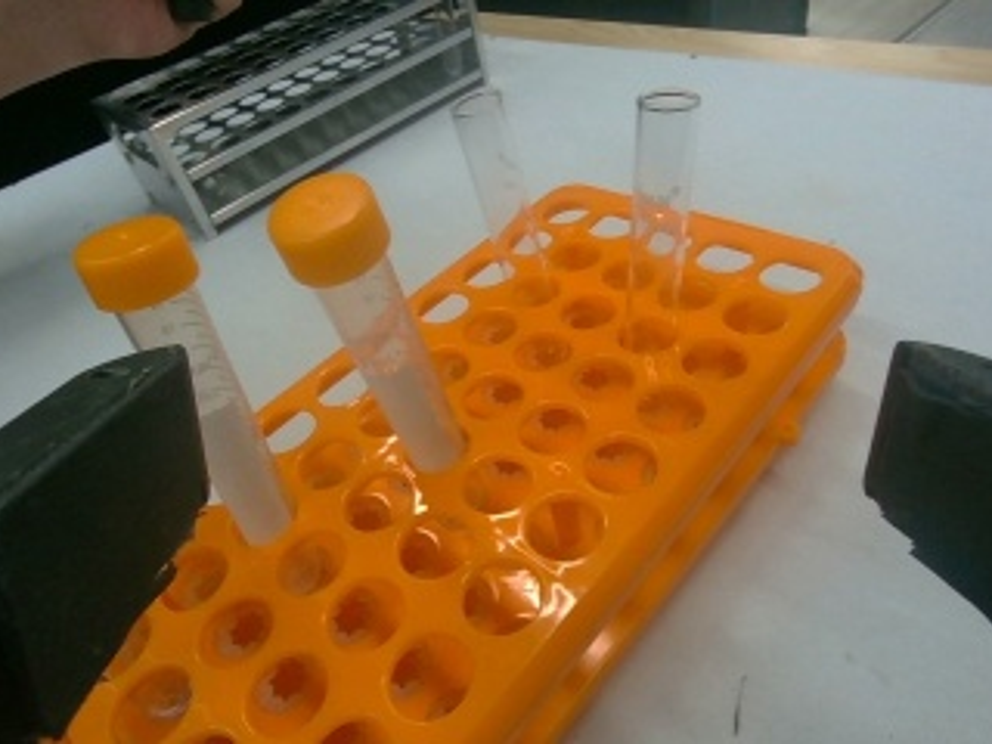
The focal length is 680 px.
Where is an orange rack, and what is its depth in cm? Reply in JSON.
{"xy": [435, 618], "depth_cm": 15.0}
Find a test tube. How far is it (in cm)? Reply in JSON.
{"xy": [137, 268], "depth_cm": 12.6}
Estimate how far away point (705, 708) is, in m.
0.17
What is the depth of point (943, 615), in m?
0.18
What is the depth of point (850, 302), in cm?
20.2
